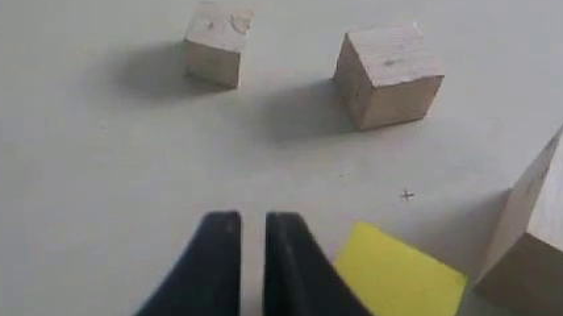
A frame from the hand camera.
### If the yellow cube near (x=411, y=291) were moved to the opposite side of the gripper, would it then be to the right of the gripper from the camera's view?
no

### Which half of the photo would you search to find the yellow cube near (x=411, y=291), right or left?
right

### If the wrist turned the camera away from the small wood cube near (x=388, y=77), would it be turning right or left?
left

